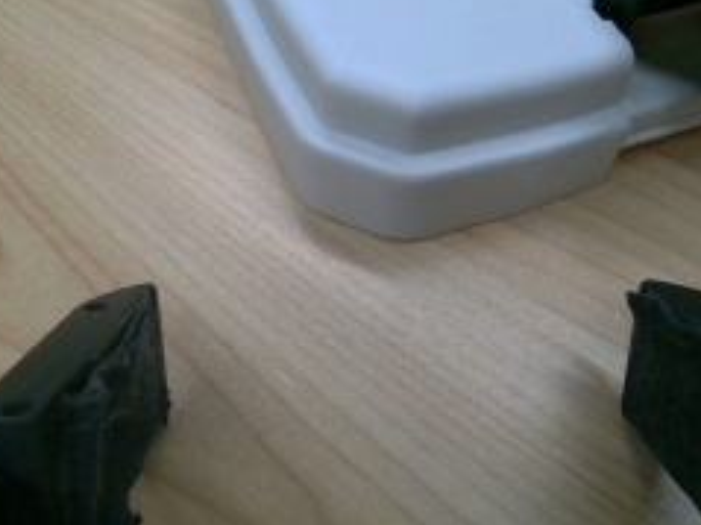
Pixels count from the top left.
1. Along the viewing direction, how far away is pixel x=576, y=285? No need to be exact.
0.12 metres
2. Kindly provide the distance between pixel x=259, y=385 and pixel x=224, y=212. No need to be exact.
0.04 metres
3. please estimate depth for pixel x=63, y=444
No need to be exact.
0.06 metres
4. I want to know how far pixel x=620, y=350 is from pixel x=347, y=371. No need to be exact.
0.05 metres
5. Camera distance of pixel x=153, y=203? No need to be exact.
0.12 metres
6. How far does pixel x=347, y=371 lie from the point of view of this shot? No need to be exact.
0.11 metres
7. What's the distance from my viewpoint to pixel x=259, y=385? No need to be exact.
0.11 metres
